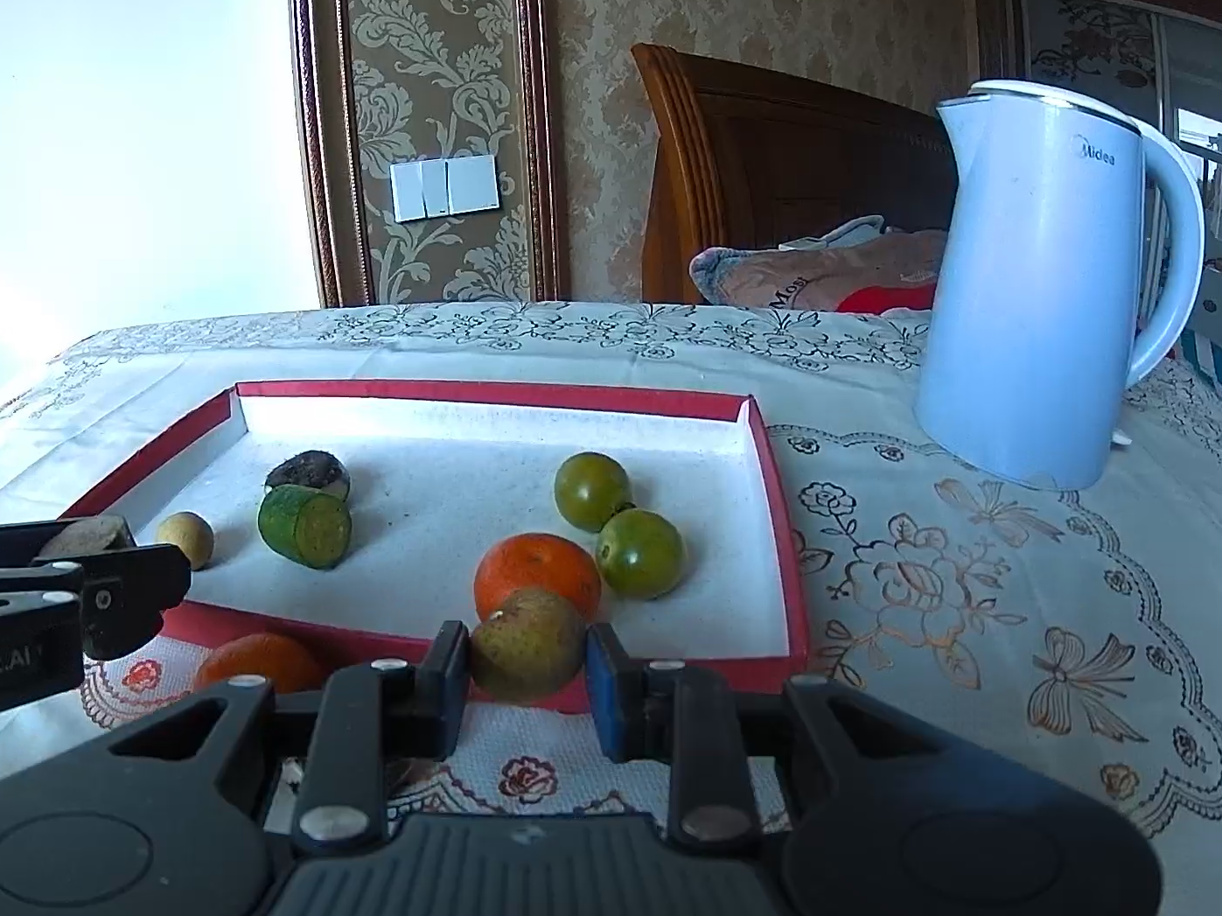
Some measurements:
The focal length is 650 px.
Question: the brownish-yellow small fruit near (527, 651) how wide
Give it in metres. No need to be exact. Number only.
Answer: 0.03

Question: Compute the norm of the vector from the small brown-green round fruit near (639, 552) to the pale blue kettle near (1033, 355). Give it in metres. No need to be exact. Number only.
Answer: 0.27

